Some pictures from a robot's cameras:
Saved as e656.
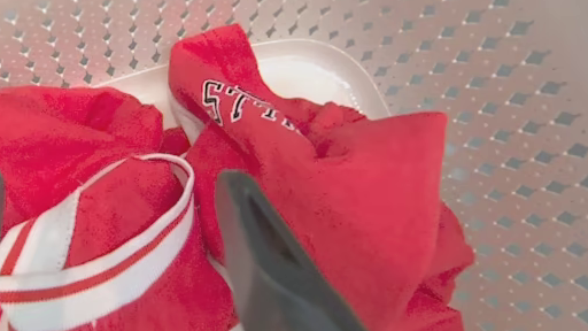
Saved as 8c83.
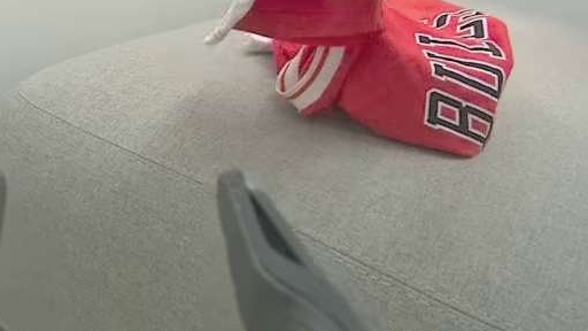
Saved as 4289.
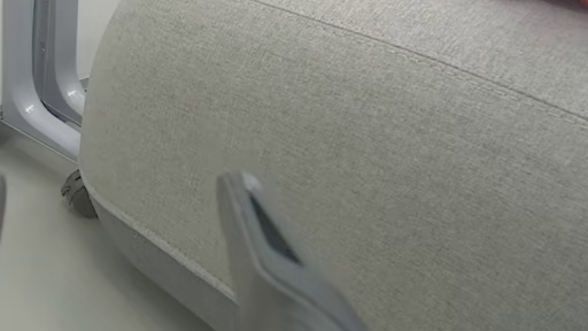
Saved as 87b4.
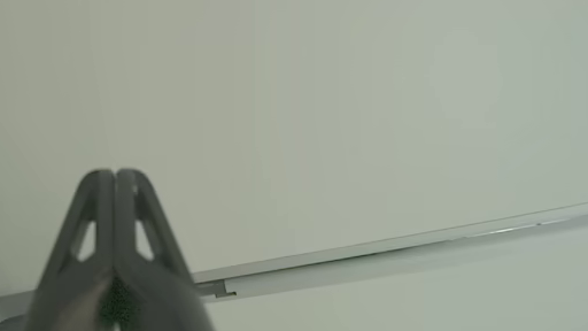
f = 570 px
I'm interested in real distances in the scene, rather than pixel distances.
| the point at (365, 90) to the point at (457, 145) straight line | 0.16m |
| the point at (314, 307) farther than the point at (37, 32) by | 0.37m |
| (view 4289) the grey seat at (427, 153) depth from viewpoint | 0.34m |
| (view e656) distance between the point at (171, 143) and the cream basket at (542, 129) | 0.15m |
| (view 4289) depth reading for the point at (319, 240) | 0.38m |
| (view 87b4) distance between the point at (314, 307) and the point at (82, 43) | 0.59m |
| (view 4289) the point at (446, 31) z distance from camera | 0.36m |
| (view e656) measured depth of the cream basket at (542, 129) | 0.25m |
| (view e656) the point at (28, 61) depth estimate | 0.21m |
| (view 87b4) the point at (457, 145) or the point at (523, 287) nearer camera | the point at (457, 145) |
